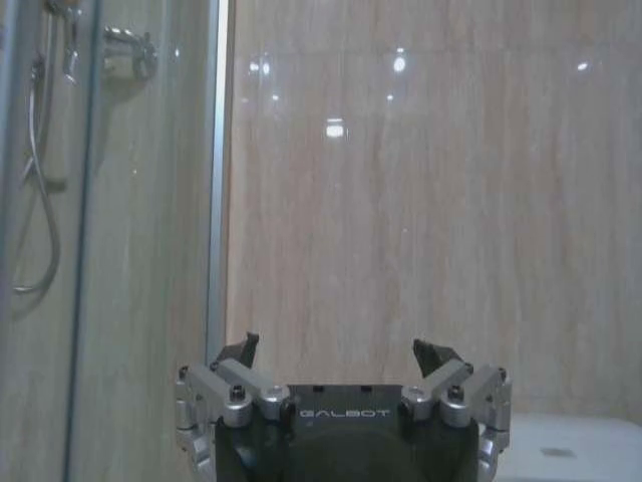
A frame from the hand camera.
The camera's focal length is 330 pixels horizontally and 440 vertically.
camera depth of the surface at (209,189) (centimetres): 73.8
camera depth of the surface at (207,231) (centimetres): 72.4
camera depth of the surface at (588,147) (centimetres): 71.1
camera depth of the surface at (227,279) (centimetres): 74.5
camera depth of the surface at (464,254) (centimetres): 70.1
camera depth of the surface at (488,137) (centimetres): 73.1
